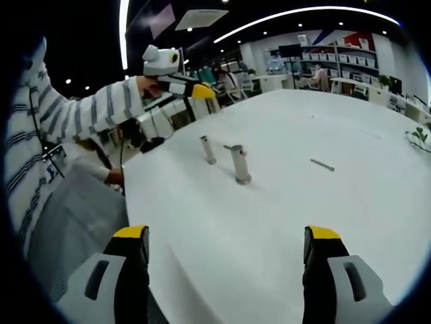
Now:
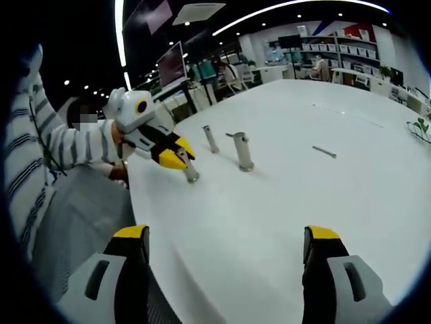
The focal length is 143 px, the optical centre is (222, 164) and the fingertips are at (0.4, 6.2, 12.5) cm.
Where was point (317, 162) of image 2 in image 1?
[314, 175]
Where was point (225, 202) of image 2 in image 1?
[221, 214]
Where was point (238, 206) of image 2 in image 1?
[234, 219]
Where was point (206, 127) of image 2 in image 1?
[204, 138]
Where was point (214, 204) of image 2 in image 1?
[210, 216]
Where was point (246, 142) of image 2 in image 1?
[243, 156]
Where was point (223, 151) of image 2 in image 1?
[220, 162]
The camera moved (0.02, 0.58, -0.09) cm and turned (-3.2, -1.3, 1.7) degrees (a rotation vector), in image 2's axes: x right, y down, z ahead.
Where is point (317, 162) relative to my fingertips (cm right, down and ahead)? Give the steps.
Match in image 1: (314, 175)
Lens distortion: too large to triangulate
Estimated depth ~ 20.4 cm
Right of the camera ~ 15.9 cm
Down from the camera ~ -0.5 cm
Offset = (right, down, depth) - fingertips = (15.9, -0.5, 20.4) - (0.4, 6.2, 12.5) = (15.5, -6.7, 7.9) cm
If I closed now, would that point be between the fingertips? no
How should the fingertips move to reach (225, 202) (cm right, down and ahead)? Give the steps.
Match in image 1: (221, 214)
Lens distortion: small
Corrected for the turn = (221, 214) rotated by (3.2, 1.3, -1.7) degrees = (226, 205)
Disparity in y = 205 - 202 = 3 px, too small to triangulate
Estimated depth ~ 20.4 cm
Right of the camera = (x - centre x) * depth / focal length = (225 - 222) * 20.4 / 143 = 0.4 cm
Down from the camera = (y - centre y) * depth / focal length = (202 - 164) * 20.4 / 143 = 5.4 cm
Offset = (right, down, depth) - fingertips = (0.4, 5.4, 20.4) - (0.4, 6.2, 12.5) = (0.0, -0.8, 7.9) cm
If I closed now, would that point be between the fingertips? no
